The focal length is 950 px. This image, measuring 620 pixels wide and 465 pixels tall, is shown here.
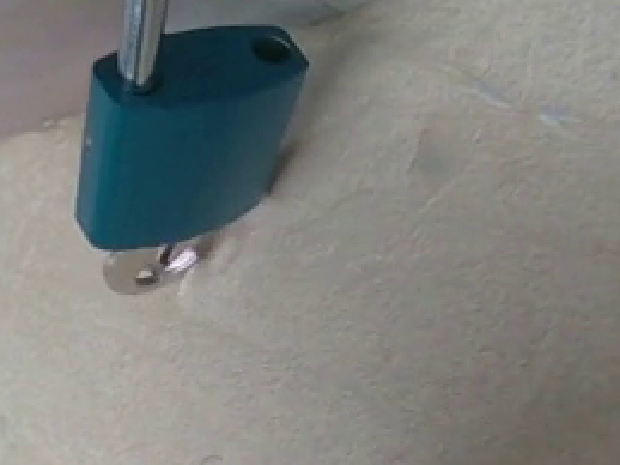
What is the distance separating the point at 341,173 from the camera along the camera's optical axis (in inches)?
4.78

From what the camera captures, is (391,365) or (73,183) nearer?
(391,365)

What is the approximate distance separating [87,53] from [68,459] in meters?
0.061

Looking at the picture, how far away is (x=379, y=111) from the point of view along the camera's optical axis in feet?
0.392

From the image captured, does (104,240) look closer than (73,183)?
Yes

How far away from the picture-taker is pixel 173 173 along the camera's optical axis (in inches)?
4.28

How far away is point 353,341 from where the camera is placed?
11.7cm

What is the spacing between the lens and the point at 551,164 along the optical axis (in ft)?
0.347

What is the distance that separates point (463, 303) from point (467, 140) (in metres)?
0.019

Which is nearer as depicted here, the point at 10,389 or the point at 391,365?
the point at 391,365

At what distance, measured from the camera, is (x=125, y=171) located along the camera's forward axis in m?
0.107

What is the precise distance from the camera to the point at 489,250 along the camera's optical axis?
10.9 cm

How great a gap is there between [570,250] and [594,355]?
12 millimetres

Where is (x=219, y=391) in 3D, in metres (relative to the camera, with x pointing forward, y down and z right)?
(0.129, 0.022, -0.013)

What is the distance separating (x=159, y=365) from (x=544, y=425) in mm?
58

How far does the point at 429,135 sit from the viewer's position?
115 mm

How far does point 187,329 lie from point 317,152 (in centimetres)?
3.1

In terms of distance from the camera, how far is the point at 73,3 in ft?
0.384

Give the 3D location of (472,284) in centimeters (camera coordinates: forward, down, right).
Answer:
(10.9, 0.6, 1.9)

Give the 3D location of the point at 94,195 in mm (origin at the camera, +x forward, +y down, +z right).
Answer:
(110, -4, -25)
